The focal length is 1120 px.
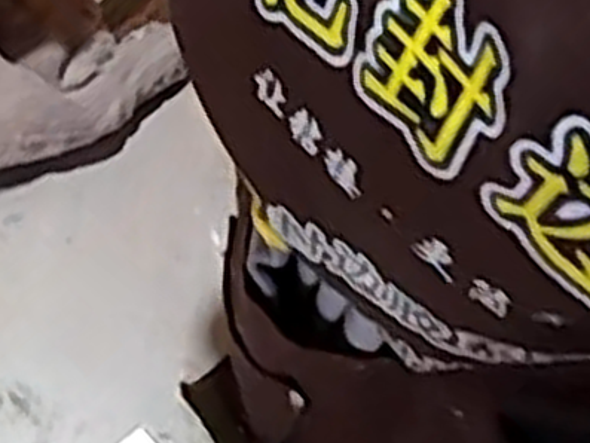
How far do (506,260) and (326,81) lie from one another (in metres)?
0.058

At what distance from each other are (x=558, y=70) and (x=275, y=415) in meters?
0.278

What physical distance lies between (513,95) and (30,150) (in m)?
0.377

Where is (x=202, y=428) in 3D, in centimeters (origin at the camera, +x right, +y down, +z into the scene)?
(-4.2, 9.6, 52.0)

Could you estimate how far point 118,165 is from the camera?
1.928 ft

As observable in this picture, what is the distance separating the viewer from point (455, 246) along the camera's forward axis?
0.846 ft

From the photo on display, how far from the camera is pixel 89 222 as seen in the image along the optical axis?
1.870 ft

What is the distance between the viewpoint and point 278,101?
0.289 metres

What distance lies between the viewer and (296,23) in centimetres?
26.8

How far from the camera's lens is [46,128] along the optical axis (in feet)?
1.817

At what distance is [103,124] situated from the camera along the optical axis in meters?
0.573

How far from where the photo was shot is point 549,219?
0.755 feet

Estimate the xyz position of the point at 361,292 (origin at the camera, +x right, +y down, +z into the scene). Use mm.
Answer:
(18, 20, 325)

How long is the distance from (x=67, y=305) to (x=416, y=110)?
0.339 m

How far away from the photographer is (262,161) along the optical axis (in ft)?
1.029

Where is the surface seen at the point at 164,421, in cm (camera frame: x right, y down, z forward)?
(-6.1, 9.4, 52.2)
